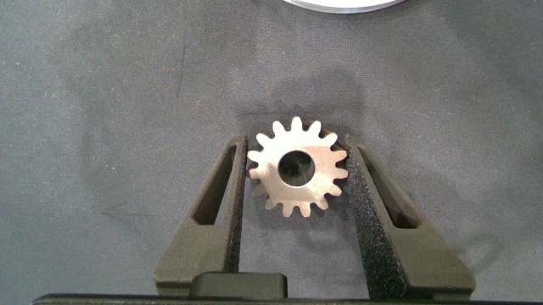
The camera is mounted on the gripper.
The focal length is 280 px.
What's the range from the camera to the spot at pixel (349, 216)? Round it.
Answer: 14 cm
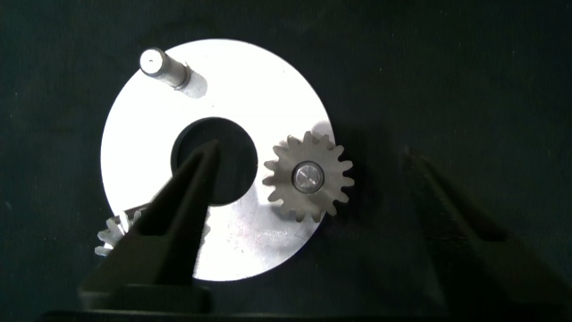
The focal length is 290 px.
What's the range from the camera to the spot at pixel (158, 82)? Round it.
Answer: 16 cm
